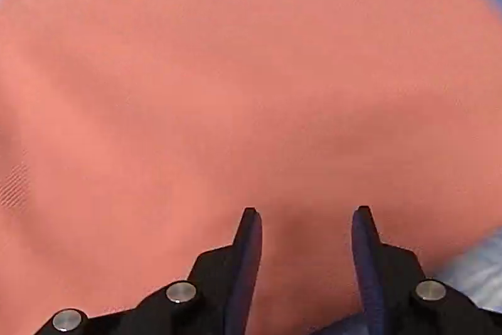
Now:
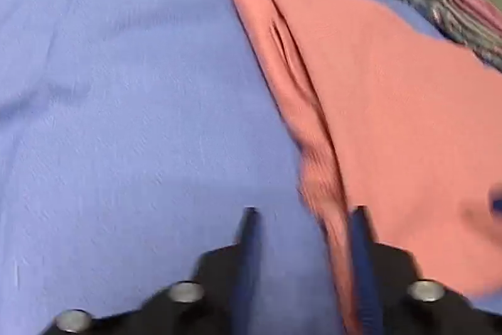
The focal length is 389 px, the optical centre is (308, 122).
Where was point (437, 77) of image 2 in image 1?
[241, 0]
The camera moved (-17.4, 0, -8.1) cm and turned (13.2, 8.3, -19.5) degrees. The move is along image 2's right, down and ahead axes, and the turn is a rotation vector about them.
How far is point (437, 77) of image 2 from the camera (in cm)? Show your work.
Match in image 1: (241, 0)
Lens distortion: too large to triangulate
Depth ≈ 33.0 cm
